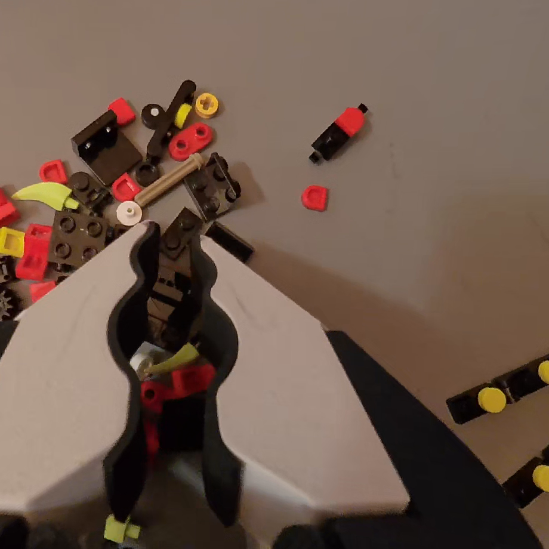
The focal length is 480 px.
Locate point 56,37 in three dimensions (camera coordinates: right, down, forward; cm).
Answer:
(-7.3, -8.0, 15.0)

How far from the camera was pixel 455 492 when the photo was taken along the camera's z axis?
0.072m

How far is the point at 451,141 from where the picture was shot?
0.191m

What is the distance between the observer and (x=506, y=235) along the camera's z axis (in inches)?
7.54

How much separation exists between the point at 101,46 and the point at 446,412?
169 millimetres

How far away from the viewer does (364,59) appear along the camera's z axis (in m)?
0.185

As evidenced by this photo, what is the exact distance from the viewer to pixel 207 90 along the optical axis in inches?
6.47

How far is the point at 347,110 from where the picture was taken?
0.551ft

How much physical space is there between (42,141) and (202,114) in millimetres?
53

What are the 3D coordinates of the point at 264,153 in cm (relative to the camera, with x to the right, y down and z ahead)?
(-0.5, -4.2, 16.7)

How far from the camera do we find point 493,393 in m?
0.172

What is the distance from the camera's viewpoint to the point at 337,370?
0.292ft
